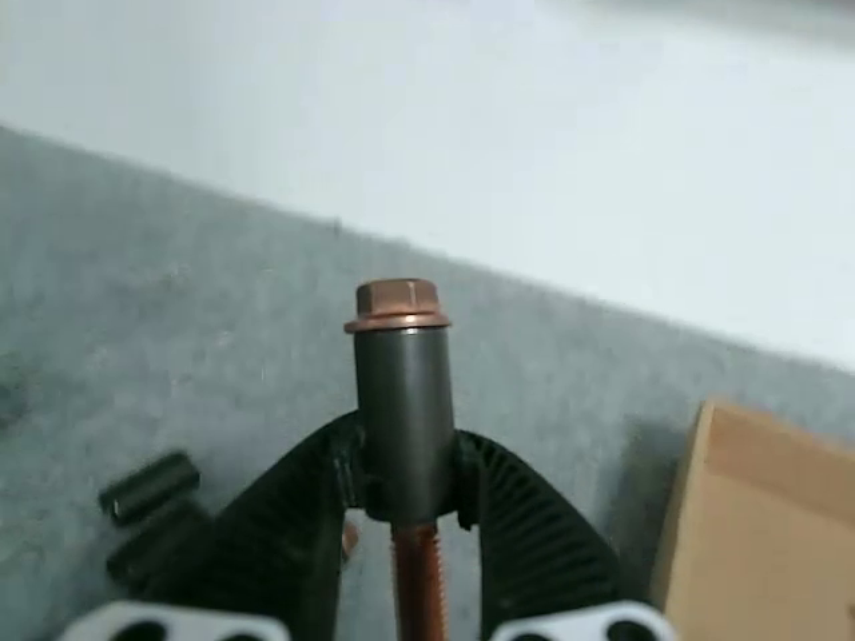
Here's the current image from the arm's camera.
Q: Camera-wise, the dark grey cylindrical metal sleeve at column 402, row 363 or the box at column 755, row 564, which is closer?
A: the dark grey cylindrical metal sleeve
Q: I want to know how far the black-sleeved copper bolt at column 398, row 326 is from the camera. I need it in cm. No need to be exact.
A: Looks like 11 cm.
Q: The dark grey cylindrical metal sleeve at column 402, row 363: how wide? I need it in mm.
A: Just about 17 mm.
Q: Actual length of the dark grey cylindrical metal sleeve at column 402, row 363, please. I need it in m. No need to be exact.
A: Around 0.04 m long.
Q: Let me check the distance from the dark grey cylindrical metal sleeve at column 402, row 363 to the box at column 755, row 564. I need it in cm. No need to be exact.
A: It comes to 24 cm.
